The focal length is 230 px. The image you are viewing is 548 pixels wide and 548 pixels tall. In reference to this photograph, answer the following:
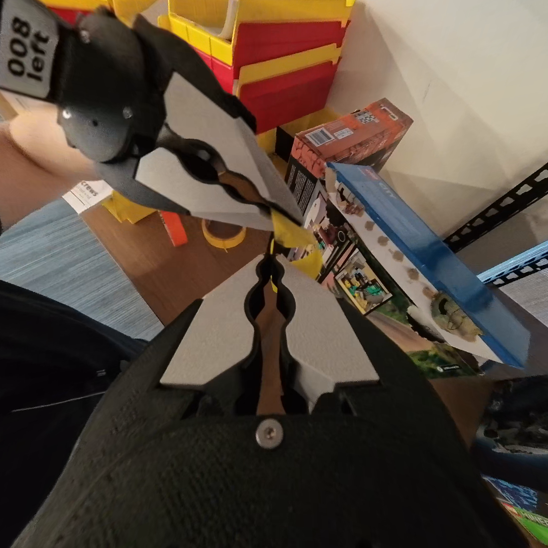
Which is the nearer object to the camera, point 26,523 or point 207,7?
point 26,523

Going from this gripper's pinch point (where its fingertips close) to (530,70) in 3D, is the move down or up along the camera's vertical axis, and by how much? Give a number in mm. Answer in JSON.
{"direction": "up", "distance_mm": 296}

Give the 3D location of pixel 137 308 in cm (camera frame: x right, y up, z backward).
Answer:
(-91.8, -23.0, -155.1)

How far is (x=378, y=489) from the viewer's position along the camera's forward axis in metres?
0.04

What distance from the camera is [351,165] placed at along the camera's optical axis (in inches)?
9.41

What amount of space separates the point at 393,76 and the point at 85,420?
31.55 inches

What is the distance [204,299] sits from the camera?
0.10 metres

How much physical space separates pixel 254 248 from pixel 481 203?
48.9cm

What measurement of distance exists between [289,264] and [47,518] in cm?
10.5

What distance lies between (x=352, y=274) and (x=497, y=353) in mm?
122

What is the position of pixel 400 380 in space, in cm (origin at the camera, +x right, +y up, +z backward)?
(3.6, -3.0, -6.5)

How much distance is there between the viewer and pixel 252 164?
0.12 metres

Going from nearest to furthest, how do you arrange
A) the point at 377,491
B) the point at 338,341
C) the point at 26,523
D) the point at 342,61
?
the point at 377,491
the point at 338,341
the point at 26,523
the point at 342,61

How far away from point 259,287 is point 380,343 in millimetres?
53

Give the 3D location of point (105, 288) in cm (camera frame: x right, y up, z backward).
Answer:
(-115.6, -9.7, -157.9)

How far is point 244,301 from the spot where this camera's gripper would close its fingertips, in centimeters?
6.5

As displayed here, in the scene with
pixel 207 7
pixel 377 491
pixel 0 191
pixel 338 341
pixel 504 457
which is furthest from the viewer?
pixel 207 7

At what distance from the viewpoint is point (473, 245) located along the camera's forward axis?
0.54m

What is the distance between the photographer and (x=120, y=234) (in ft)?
1.54

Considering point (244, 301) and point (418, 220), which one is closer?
point (244, 301)

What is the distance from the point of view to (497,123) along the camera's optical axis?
405mm

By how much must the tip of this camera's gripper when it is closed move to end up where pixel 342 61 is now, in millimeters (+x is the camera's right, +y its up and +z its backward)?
(159, 475, -375)

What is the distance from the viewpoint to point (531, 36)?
333mm

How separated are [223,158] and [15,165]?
290 mm

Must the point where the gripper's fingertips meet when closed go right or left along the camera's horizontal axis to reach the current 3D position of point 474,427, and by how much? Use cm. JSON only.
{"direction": "right", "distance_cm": 34.8}

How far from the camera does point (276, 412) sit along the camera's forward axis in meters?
0.37

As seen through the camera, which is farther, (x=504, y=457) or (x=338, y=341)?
(x=504, y=457)
